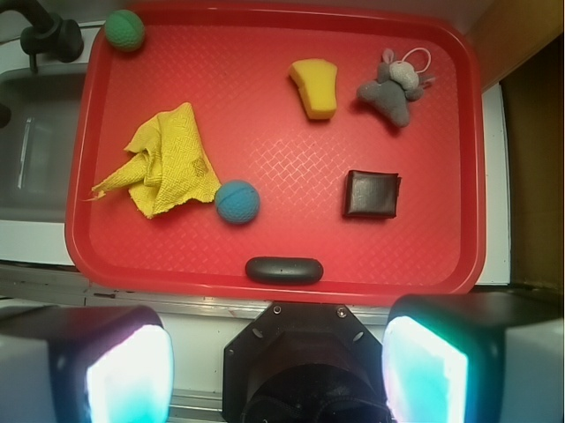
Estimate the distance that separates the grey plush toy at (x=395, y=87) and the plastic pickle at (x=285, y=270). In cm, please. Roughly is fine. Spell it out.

Twenty-one centimetres

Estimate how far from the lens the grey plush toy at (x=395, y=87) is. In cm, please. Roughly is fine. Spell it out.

Twenty-eight centimetres

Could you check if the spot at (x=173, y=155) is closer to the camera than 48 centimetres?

Yes

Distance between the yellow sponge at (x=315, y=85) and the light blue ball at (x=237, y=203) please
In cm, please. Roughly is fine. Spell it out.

Fourteen centimetres

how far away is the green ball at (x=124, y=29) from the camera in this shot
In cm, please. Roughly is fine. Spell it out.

Twenty-eight centimetres

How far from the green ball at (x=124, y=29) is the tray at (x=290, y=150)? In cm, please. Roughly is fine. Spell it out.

Twenty-one centimetres

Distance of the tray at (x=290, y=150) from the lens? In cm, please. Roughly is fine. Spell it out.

Twenty-nine centimetres

